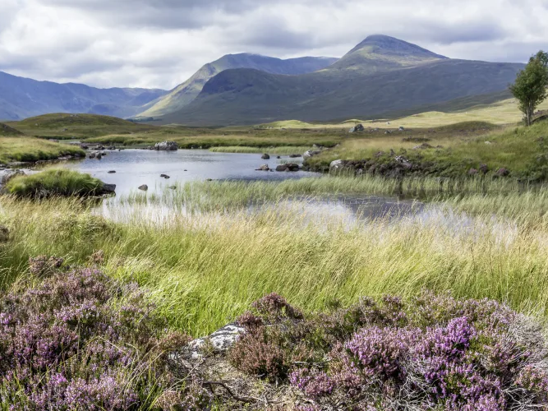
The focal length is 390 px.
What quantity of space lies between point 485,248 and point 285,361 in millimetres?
6211

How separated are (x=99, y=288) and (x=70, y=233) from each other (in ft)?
20.6

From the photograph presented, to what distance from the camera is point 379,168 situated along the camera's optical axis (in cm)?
3291

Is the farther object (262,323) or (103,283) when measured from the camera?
(103,283)

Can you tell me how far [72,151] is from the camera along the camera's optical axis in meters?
55.1

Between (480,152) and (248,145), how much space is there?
5020 centimetres

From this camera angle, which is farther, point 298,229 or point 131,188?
point 131,188

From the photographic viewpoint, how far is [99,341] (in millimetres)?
3229

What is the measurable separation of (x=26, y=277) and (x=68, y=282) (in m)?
2.48

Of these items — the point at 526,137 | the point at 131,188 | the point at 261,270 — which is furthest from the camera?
the point at 526,137

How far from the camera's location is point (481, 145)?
33600mm

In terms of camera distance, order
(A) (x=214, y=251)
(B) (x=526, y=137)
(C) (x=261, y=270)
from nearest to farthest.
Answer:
1. (C) (x=261, y=270)
2. (A) (x=214, y=251)
3. (B) (x=526, y=137)

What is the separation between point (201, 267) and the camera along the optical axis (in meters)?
7.38

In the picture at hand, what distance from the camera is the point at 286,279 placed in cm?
674

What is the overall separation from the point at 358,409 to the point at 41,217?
36.4 feet

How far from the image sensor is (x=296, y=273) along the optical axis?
22.6 feet

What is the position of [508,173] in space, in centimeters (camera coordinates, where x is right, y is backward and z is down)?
(1568, -2596, -211)

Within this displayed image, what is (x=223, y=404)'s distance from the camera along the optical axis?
2788mm

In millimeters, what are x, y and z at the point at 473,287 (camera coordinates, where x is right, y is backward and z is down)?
(3300, -6416, 1351)

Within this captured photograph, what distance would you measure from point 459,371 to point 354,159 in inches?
1422

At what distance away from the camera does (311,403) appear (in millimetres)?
2639

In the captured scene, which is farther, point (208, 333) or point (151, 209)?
point (151, 209)

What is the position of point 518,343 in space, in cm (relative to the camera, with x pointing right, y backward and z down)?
(185, -293, 104)
